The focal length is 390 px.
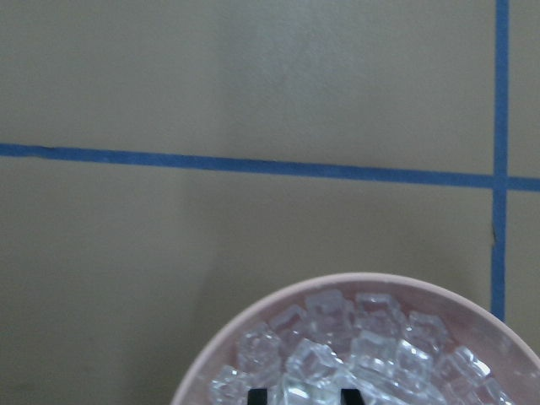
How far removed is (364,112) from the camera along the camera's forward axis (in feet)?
0.96

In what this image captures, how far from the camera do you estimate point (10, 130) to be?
298mm

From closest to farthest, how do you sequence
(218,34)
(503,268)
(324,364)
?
(324,364) → (503,268) → (218,34)

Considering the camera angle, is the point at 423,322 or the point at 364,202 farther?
the point at 364,202

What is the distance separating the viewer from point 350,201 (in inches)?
11.26

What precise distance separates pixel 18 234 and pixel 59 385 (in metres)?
0.11

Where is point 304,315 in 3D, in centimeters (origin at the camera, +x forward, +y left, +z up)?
(23.3, -2.0, -6.9)

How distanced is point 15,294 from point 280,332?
0.20 meters

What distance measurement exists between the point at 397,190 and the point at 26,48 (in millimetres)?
305

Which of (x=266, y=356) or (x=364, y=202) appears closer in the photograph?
(x=266, y=356)

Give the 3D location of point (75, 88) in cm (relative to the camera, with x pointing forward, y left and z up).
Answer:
(29.9, 15.0, 8.7)

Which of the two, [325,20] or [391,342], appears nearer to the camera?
[391,342]

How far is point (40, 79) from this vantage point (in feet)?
0.99

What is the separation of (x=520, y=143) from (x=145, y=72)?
285 mm

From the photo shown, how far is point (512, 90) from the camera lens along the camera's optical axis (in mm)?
290

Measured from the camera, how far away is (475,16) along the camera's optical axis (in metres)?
0.29

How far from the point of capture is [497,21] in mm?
294

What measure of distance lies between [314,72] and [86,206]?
0.651ft

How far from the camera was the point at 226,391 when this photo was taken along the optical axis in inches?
8.94

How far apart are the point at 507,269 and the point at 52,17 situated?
0.39m

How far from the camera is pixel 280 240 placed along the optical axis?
0.936ft

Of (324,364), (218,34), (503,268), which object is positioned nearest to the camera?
(324,364)

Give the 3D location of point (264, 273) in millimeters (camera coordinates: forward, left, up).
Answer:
(283, 5, -53)
